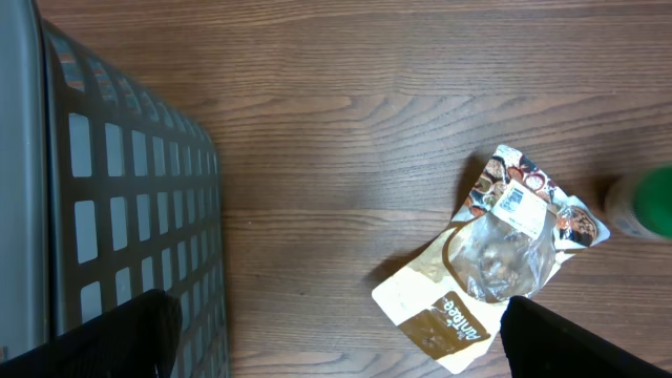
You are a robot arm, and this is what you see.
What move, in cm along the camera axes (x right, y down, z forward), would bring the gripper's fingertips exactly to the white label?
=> (17.2, -1.7, 22.3)
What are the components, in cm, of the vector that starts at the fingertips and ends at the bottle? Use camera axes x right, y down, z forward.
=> (26.5, -2.2, 20.1)
